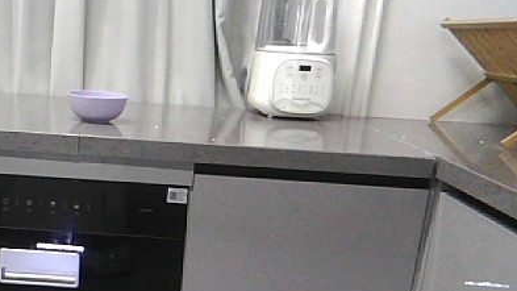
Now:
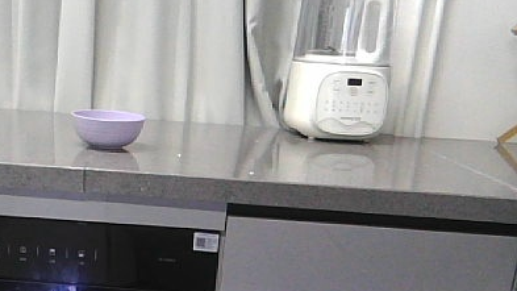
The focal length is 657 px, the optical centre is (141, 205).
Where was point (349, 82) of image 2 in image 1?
[300, 68]
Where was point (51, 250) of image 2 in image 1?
[52, 203]
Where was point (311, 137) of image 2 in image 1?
[270, 116]
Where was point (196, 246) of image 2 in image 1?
[170, 199]
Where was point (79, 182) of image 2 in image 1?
[74, 146]
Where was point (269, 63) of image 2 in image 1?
[236, 53]
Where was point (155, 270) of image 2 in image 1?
[137, 219]
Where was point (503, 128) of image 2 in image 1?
[435, 108]
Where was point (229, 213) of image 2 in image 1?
[196, 172]
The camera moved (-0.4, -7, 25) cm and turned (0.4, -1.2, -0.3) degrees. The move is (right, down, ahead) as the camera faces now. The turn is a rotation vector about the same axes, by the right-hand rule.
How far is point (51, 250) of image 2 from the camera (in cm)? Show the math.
In image 1: (52, 203)
Lens distortion: small
Without the rotation = (52, 203) rotated by (-0.4, 1.2, 0.3) degrees = (66, 207)
Shift in y = 207 − 250 = -43 px
Pixels from centre = 207 − 205 = 2 px
Depth = (focal length × move down − pixels from centre × move ahead) / shift = (657 × (-7) − 2 × 25) / (-43) = (-4599 − 50) / (-43) = -4649 / (-43) = 108.1 cm
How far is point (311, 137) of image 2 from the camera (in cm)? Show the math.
In image 1: (270, 116)
Lens distortion: small
Without the rotation = (270, 116) rotated by (-0.4, 1.2, 0.3) degrees = (285, 121)
Shift in x = 285 − 311 = -26 px
Pixels from centre = 285 − 141 = 144 px
Depth = (focal length × move right − pixels from centre × move ahead) / shift = (657 × (-0.4) − 144 × 25) / (-26) = (-262.8 − 3600) / (-26) = -3862.8 / (-26) = 148.6 cm
